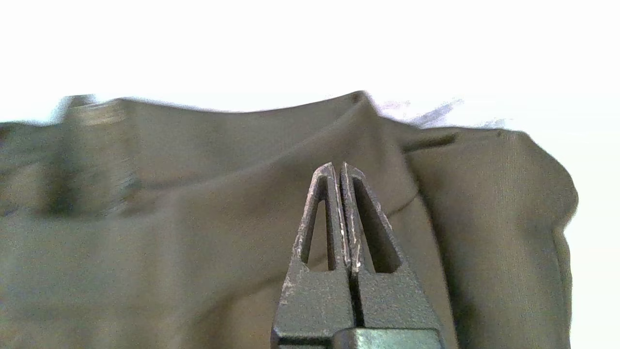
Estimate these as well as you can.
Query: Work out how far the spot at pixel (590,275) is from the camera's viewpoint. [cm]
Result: Maybe 17.0 centimeters.
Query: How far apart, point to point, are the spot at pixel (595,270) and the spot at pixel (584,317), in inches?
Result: They're about 1.0 inches apart.
